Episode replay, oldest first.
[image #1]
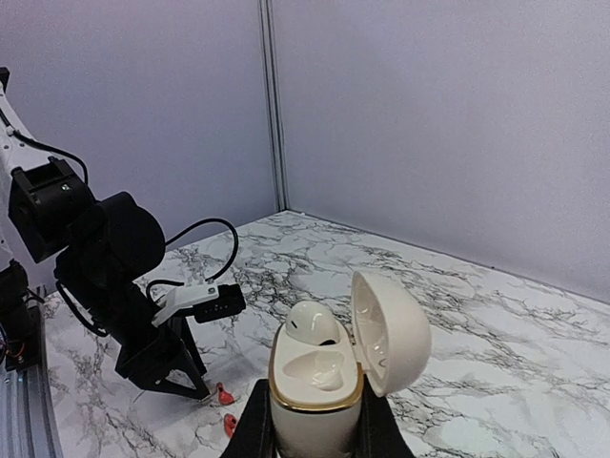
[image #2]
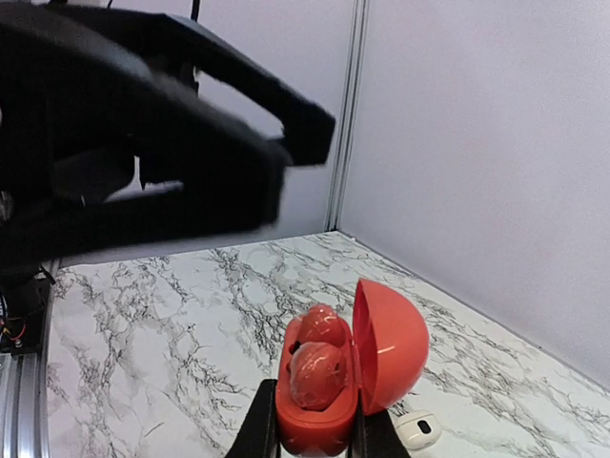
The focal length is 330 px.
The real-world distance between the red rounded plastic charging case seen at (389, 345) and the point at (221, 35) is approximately 73.2 centimeters.
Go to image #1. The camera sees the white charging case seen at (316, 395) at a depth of 6.6 centimeters.
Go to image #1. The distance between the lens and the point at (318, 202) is 93.1 centimeters.
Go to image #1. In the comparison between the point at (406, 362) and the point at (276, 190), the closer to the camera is the point at (406, 362).
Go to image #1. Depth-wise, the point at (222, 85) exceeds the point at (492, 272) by 30.6 centimeters.
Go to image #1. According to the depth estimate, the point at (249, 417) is 7.3 centimeters from the camera.
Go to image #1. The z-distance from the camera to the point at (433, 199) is 65.3 centimeters.
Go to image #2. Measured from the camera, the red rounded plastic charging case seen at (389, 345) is 6.5 centimeters away.
